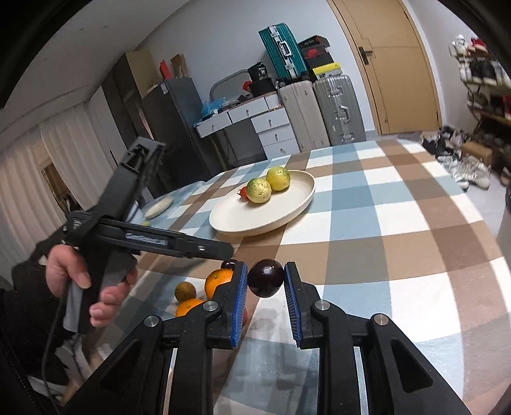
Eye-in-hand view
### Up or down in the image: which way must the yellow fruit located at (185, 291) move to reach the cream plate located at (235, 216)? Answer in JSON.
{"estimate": "up"}

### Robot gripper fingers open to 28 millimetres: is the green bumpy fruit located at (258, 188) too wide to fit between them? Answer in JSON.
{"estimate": true}

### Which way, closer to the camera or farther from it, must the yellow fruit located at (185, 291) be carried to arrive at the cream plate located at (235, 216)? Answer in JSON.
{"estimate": "farther"}

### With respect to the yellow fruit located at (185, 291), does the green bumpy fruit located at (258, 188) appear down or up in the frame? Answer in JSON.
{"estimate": "up"}

